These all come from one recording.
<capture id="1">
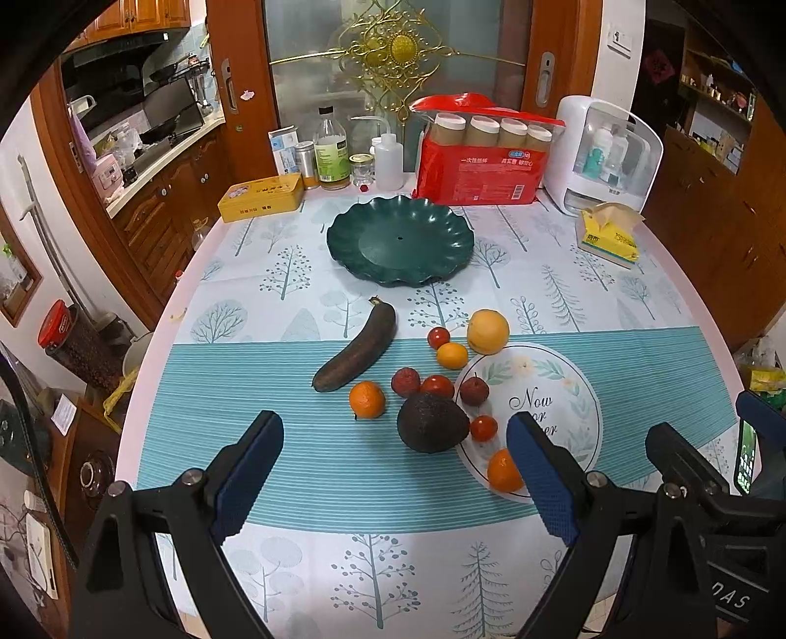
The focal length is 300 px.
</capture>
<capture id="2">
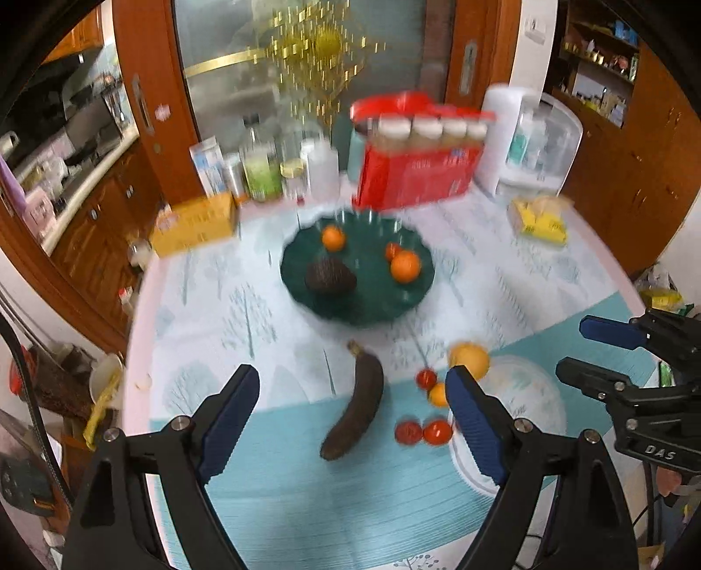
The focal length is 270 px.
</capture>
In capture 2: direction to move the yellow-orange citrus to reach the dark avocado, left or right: left
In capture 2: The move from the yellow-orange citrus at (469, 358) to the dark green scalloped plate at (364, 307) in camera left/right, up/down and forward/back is 12.3 cm left, 5.9 cm up and 8.7 cm forward.
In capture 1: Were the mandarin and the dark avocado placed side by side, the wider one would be the dark avocado.
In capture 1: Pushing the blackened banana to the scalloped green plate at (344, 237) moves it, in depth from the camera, farther
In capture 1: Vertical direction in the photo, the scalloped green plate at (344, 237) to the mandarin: down.
